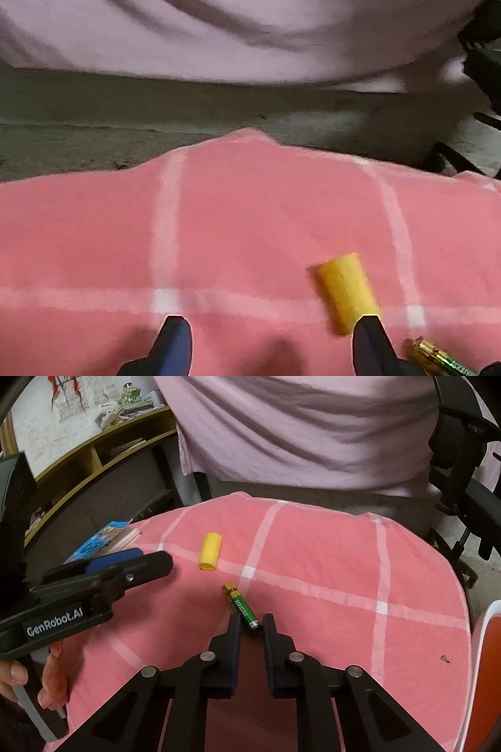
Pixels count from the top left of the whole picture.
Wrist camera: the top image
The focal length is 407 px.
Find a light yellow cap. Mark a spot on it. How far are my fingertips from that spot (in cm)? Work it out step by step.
Where the fingertips would meet: pixel (266, 329), depth: about 13.1 cm
Light yellow cap: pixel (345, 292), depth: about 15.0 cm
Ahead = object depth - fingertip depth = 15.0 - 13.1 = 1.9 cm
Right of the fingertips: about 3.0 cm
Down from the fingertips: about -0.9 cm
Straight-line distance = sqrt(ahead^2 + right^2 + down^2) = sqrt(1.9^2 + 3.0^2 + (-0.9)^2) = 3.7 cm
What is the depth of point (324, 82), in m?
0.91
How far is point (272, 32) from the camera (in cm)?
79.2
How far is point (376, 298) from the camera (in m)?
0.17
